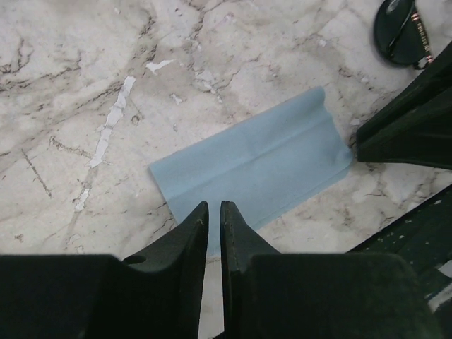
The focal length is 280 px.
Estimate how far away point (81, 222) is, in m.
0.162
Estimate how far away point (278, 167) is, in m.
0.196
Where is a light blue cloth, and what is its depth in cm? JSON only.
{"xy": [275, 159], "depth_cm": 19.6}
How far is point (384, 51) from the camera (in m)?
0.223
